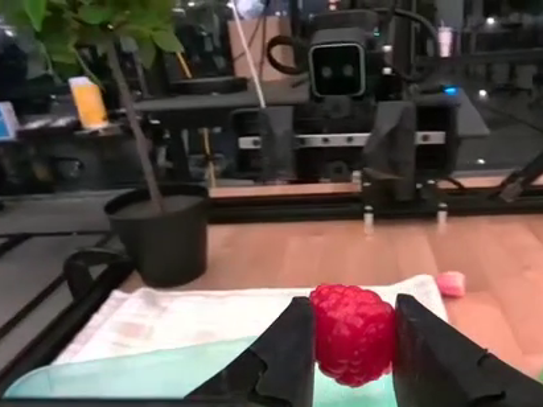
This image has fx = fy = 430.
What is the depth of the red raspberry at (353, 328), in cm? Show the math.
Actual size ≈ 2.4 cm
Edge pixels: (349, 285), (360, 385)
Size in the image = √((360 − 349)² + (385 − 285)²) = 101 px
Depth = focal length × actual size ÷ size in the image = 430 × 2.4 ÷ 101 = 10.2 cm
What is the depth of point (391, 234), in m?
0.589
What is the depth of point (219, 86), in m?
0.981
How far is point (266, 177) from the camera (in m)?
0.368
